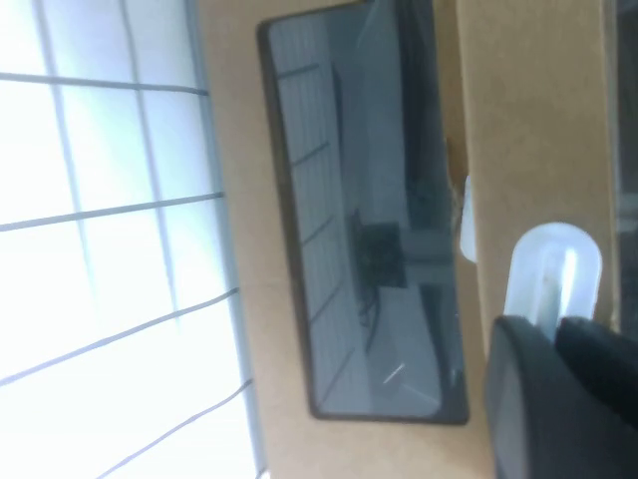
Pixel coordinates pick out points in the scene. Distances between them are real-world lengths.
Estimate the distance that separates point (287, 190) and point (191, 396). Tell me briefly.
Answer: The 3D distance between point (287, 190) and point (191, 396) comes to 10.2 centimeters.
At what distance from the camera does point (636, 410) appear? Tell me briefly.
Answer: The z-distance from the camera to point (636, 410) is 8.3 centimeters.
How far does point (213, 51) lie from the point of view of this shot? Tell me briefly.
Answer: Point (213, 51) lies at roughly 26.9 centimeters from the camera.
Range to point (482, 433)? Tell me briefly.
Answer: Looking through the camera, point (482, 433) is about 25.1 centimeters away.
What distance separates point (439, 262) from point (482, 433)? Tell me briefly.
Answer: The distance separating point (439, 262) and point (482, 433) is roughly 7.3 centimeters.
